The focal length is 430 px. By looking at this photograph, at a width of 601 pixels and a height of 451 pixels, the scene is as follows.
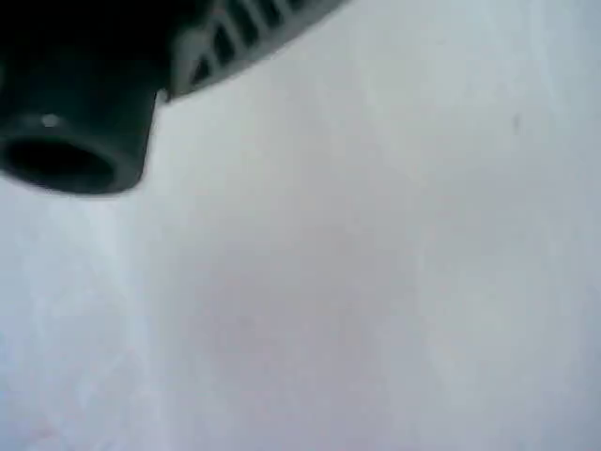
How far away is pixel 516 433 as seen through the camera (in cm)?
23.3

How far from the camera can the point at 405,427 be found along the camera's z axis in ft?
0.811

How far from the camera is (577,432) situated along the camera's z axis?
22.5 cm

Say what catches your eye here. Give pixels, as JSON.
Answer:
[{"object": "black sleeve", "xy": [69, 147]}]

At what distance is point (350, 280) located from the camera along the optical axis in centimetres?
24.6

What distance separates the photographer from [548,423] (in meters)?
0.228

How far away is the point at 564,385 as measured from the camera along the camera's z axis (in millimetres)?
225
